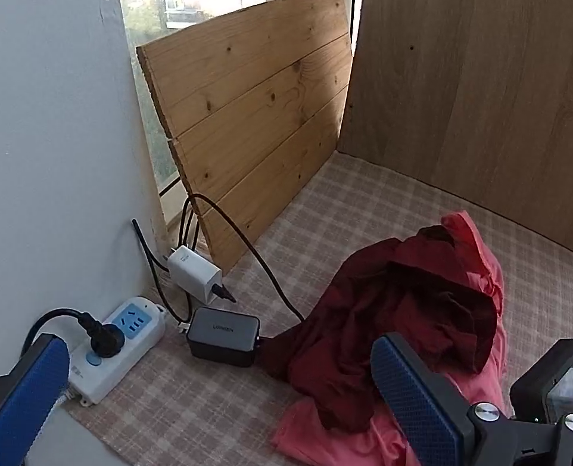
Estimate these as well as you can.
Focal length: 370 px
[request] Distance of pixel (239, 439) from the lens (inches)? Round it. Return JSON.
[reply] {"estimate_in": 12}
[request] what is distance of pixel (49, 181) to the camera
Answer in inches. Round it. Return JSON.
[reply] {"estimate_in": 9}
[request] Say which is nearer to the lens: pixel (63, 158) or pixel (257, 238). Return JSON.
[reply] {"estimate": "pixel (63, 158)"}
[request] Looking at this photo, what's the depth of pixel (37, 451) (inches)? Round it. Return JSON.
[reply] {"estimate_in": 10}
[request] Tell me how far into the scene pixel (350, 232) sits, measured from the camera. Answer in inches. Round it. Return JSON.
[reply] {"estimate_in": 20}
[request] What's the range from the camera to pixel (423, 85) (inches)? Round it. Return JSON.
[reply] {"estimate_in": 20}
